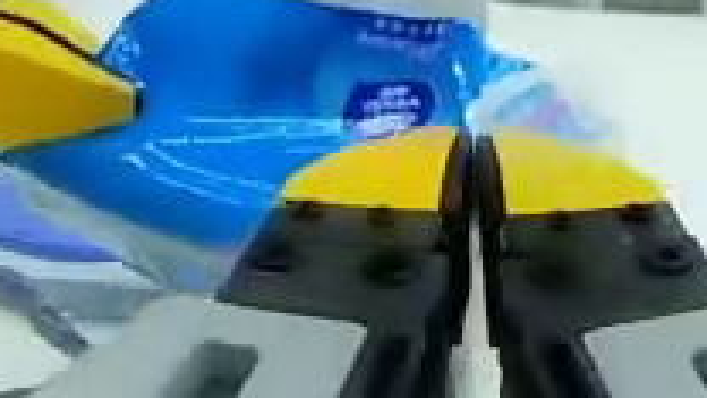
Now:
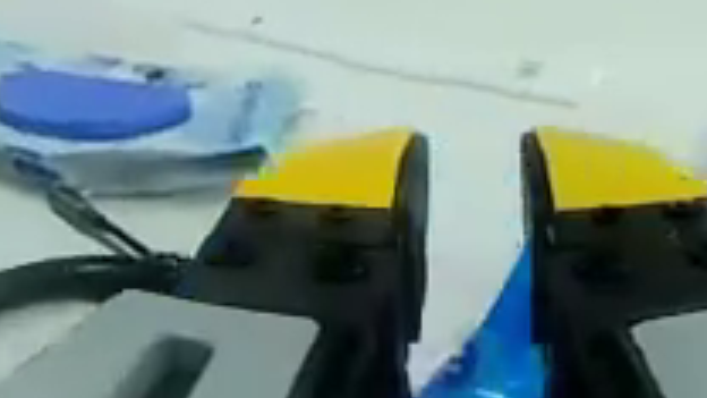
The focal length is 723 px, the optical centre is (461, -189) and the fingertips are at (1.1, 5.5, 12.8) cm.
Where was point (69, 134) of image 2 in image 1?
[47, 254]
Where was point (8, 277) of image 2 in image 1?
out of view
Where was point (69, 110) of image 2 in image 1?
[45, 227]
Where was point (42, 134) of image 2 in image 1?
[21, 252]
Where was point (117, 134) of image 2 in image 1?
[94, 258]
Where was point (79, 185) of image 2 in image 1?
[59, 306]
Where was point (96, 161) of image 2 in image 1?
[76, 285]
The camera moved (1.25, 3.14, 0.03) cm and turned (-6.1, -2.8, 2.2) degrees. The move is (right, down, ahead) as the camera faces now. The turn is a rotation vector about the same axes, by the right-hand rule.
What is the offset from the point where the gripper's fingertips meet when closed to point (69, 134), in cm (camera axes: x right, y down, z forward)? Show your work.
Same point in image 1: (47, 254)
Lens distortion: too large to triangulate
Estimated depth ≈ 26.1 cm
Right of the camera ≈ -17.3 cm
Down from the camera ≈ 14.3 cm
From the fingertips = (right, down, depth) - fingertips = (-17.3, 14.3, 26.1) - (1.1, 5.5, 12.8) = (-18.4, 8.8, 13.3) cm
Between the fingers? no
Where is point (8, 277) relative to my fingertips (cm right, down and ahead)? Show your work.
Same point in image 1: out of view, so can't triangulate
Estimated depth ≈ 16.6 cm
Right of the camera ≈ -15.0 cm
Down from the camera ≈ 15.4 cm
From the fingertips = (right, down, depth) - fingertips = (-15.0, 15.4, 16.6) - (1.1, 5.5, 12.8) = (-16.1, 9.9, 3.8) cm
Between the fingers? no
